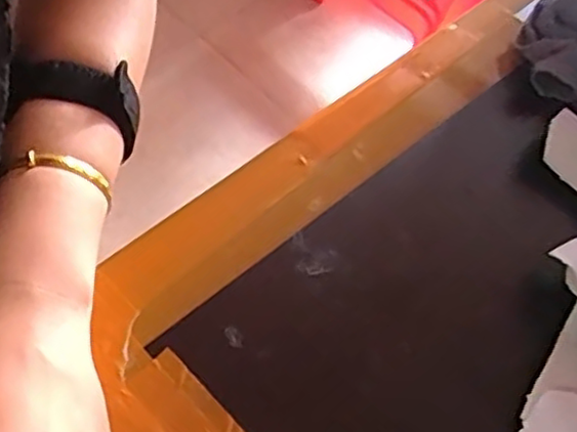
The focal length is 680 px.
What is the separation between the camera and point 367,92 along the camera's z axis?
403 millimetres

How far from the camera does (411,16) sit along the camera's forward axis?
4.649 ft

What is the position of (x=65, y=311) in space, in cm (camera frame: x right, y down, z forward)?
(-8.8, 3.8, 25.7)

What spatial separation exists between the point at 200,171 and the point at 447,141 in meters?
0.876

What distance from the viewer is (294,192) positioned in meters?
0.354

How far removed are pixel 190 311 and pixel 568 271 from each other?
0.173 meters

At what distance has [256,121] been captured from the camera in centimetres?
133.9

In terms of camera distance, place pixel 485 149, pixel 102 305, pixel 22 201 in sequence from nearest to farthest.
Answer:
pixel 22 201 < pixel 102 305 < pixel 485 149

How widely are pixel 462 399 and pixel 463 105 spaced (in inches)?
6.95

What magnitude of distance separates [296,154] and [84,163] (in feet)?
0.394

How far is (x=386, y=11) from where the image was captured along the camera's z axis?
1448mm

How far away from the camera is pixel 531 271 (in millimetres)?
364

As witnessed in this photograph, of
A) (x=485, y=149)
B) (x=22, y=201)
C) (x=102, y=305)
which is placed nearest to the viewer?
(x=22, y=201)

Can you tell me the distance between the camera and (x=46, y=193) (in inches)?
10.59

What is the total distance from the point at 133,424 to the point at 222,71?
3.909 feet

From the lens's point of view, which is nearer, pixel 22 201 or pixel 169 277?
pixel 22 201

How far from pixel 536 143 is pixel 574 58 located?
0.057 m

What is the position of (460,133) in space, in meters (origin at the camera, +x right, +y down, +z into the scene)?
(0.091, -0.044, 0.410)

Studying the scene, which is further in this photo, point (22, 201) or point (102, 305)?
point (102, 305)

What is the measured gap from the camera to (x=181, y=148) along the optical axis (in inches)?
50.09

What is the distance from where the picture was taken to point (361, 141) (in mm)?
385

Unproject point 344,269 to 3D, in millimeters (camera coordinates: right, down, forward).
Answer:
(25, 26, 341)
